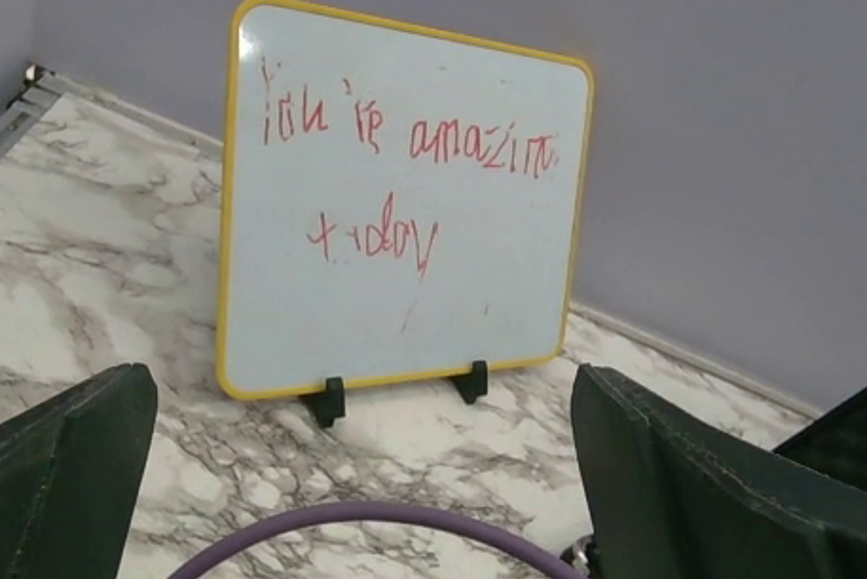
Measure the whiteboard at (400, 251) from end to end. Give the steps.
Real span ≈ 27.6 cm
Edge pixels: (393, 380), (414, 27)
Span in the image = √((414 - 393)² + (380 - 27)²) = 354 px
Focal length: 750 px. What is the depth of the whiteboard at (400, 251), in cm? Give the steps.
Depth = focal length · real span / span in the image = 750 · 27.6 / 354 = 58.5 cm
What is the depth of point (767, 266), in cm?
80.4
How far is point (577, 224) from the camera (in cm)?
70.4
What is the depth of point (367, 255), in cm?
57.5
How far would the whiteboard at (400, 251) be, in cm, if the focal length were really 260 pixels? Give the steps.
Depth = focal length · real span / span in the image = 260 · 27.6 / 354 = 20.3 cm
